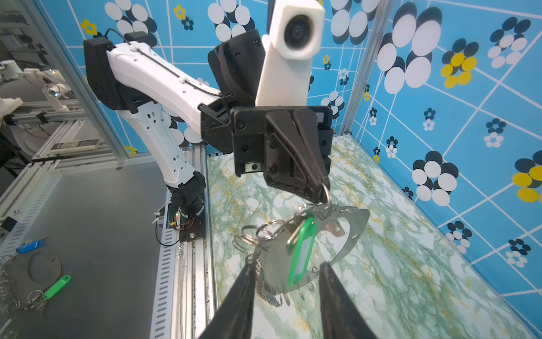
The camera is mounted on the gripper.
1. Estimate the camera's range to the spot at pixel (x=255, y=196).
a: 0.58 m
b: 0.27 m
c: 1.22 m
a: 0.58 m
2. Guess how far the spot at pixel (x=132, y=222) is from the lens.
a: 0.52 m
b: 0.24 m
a: 0.52 m
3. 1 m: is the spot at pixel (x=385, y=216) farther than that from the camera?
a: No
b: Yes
a: No
